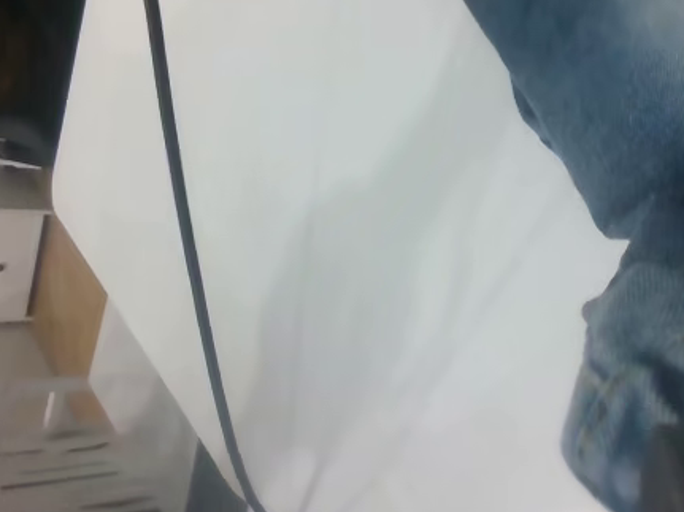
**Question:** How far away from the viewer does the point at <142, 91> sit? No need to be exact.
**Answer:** Roughly 74 centimetres.

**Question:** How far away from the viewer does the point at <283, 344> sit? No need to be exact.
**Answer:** Roughly 56 centimetres.

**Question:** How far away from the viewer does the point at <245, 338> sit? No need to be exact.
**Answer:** Roughly 60 centimetres.

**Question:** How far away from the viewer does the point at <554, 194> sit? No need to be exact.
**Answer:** Roughly 39 centimetres.

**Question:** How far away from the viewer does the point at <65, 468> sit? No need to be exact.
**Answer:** Roughly 139 centimetres.

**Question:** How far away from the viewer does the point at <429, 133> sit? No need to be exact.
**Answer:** Roughly 46 centimetres.

